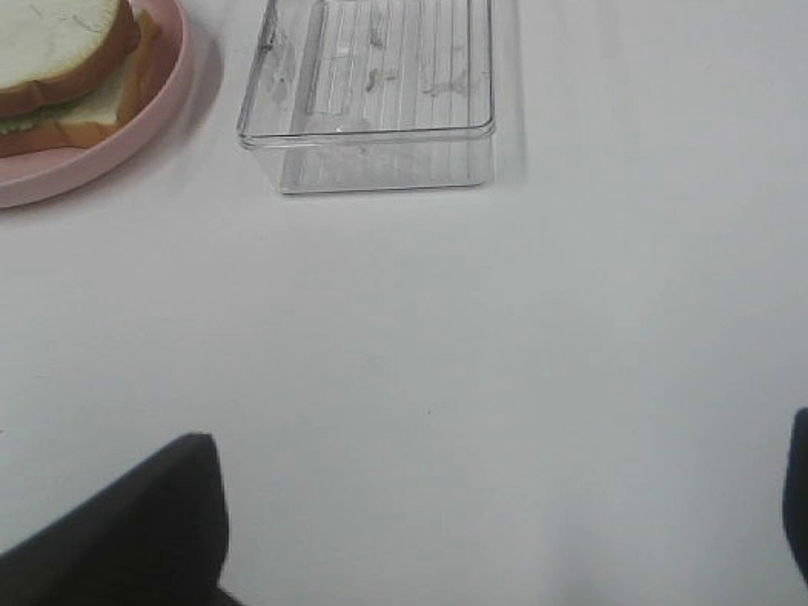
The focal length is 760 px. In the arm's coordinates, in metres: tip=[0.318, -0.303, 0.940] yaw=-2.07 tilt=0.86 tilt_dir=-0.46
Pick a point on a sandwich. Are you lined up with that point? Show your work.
Sandwich: at (65, 55)
Spot straight below the gripper: (504, 604)
Offset right in the picture ≈ -0.237 m
Offset up in the picture ≈ 0.278 m
Picture right, in the arm's axes = (cos(yaw), sin(yaw)) = (cos(-2.07), sin(-2.07)) = (-0.479, -0.878)
Picture up, in the arm's axes = (-sin(yaw), cos(yaw)) = (0.878, -0.479)
Move = offset right × picture right + offset up × picture up = -0.237 × (-0.479, -0.878) + 0.278 × (0.878, -0.479) = (0.358, 0.075) m
Goal = tip + move = (0.318, -0.303) + (0.358, 0.075) = (0.676, -0.228) m
Length of the move = √(0.358² + 0.075²) = 0.366 m
Lined up (within 0.02 m)? 0.366 ≥ 0.02, so no
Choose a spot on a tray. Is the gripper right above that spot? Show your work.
Tray: at (372, 68)
Spot straight below the gripper: (504, 604)
Offset right in the picture ≈ -0.079 m
Offset up in the picture ≈ 0.314 m
Picture right, in the arm's axes = (cos(yaw), sin(yaw)) = (cos(-2.07), sin(-2.07)) = (-0.479, -0.878)
Picture up, in the arm's axes = (-sin(yaw), cos(yaw)) = (0.878, -0.479)
Move = offset right × picture right + offset up × picture up = -0.079 × (-0.479, -0.878) + 0.314 × (0.878, -0.479) = (0.314, -0.081) m
Goal = tip + move = (0.318, -0.303) + (0.314, -0.081) = (0.632, -0.384) m
Length of the move = √(0.314² + (-0.081)²) = 0.324 m
Lined up (within 0.02 m)? 0.324 ≥ 0.02, so no
